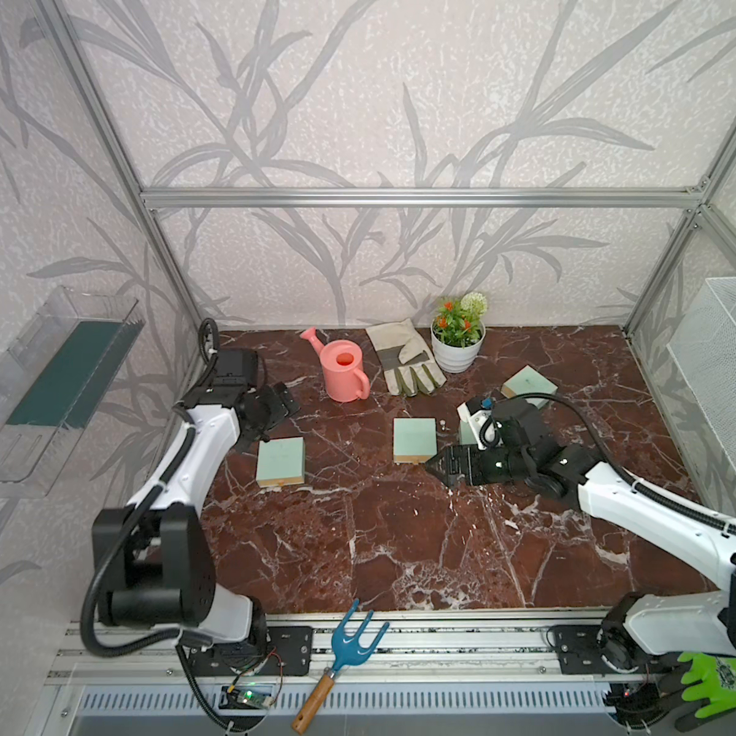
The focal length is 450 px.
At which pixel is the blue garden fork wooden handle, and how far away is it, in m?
(346, 651), 0.756 m
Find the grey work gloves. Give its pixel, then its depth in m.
(410, 366), 1.139 m
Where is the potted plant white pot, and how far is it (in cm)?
(457, 329), 102.3 cm
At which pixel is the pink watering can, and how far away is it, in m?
(345, 380), 1.026 m
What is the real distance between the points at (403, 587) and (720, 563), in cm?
53.0
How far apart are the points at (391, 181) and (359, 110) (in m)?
0.15
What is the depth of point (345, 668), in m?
0.74
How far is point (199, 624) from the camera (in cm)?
45.2
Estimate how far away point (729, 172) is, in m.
0.91
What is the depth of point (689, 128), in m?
0.88
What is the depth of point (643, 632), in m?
0.62
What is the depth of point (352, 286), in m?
1.17
